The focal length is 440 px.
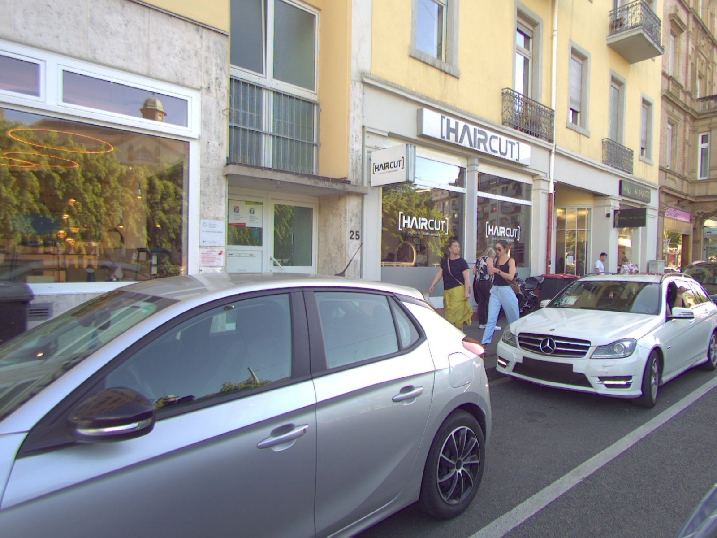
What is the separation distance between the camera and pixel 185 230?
20.6 ft

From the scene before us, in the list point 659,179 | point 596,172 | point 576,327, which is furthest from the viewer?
point 659,179

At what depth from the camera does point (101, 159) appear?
1133cm

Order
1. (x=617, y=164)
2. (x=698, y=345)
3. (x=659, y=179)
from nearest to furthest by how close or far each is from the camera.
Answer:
(x=698, y=345), (x=617, y=164), (x=659, y=179)

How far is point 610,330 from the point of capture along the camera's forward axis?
4.81 meters

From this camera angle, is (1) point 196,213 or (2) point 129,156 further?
(2) point 129,156

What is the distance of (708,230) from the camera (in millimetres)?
22148

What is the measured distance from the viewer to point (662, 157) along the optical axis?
17761mm

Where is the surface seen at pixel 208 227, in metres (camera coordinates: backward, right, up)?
(-6.22, -2.07, 0.55)

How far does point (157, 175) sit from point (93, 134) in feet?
5.59

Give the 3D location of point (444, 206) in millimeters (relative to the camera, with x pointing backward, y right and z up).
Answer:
(-10291, 2011, 1407)

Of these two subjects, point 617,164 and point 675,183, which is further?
point 675,183

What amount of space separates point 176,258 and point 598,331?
5987mm

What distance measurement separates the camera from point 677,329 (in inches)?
207

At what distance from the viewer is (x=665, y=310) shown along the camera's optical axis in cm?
531

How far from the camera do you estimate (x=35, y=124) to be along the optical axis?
19.0 feet

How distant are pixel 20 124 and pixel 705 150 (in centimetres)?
2742

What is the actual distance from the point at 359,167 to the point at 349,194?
0.51m

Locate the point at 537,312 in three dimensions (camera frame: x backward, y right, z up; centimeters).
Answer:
(-586, 239, -56)

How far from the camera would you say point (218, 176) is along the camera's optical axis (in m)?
6.24

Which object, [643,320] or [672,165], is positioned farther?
[672,165]

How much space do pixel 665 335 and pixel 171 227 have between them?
23.2ft

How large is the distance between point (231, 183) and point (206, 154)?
1112mm
